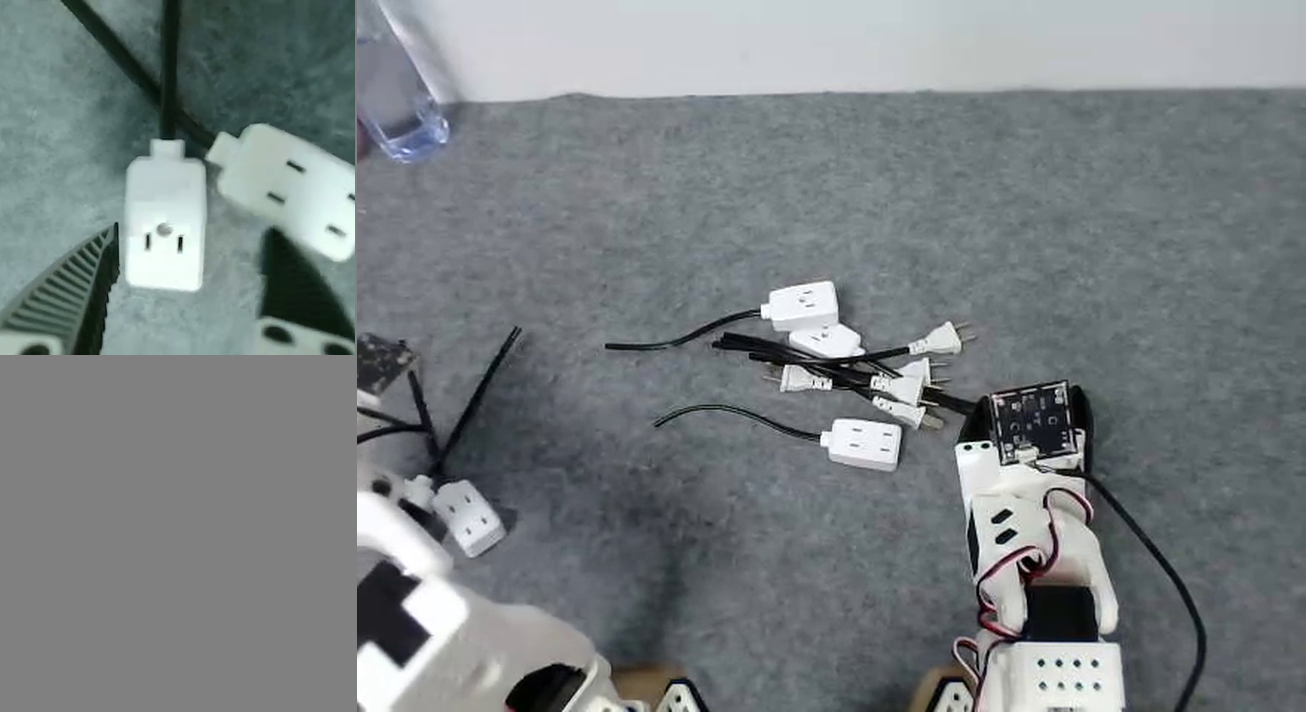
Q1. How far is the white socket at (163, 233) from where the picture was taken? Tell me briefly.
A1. It's about 12.5 centimeters away.

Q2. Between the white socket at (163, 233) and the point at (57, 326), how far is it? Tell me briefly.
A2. About 5.5 centimeters, straight-line.

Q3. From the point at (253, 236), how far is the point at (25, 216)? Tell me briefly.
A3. Roughly 10.5 centimeters.

